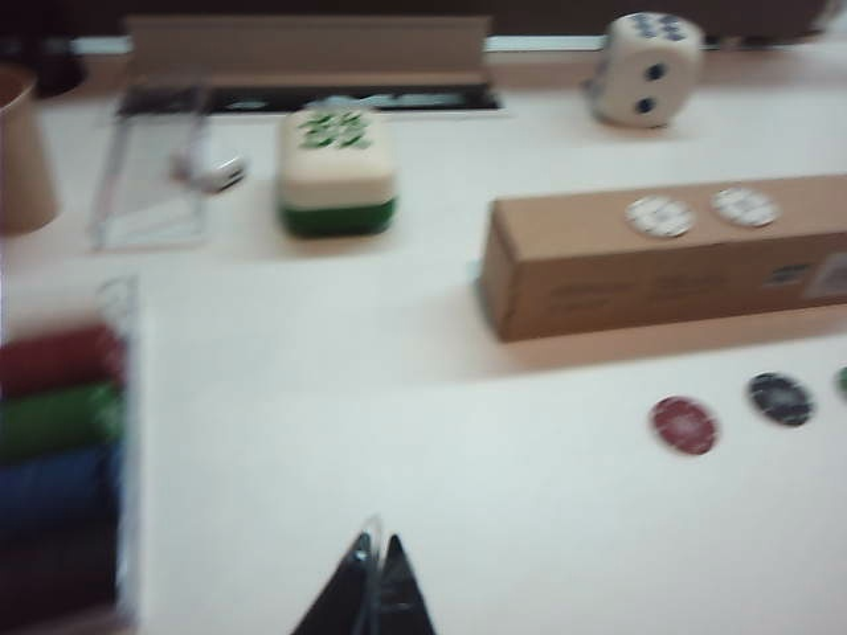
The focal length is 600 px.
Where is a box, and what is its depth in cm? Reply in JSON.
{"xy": [569, 267], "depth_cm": 35.8}
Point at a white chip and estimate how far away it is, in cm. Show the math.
Pixel: (659, 217)
Opposite edges: (626, 216), (694, 216)
Span in the image = 694 - 626 = 68 px
True span ~ 4.3 cm
Depth = focal length * true span / span in the image = 600 * 4.3 / 68 = 37.9 cm
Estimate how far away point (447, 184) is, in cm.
51.4
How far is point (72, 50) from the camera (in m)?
0.595
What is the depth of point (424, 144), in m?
0.556
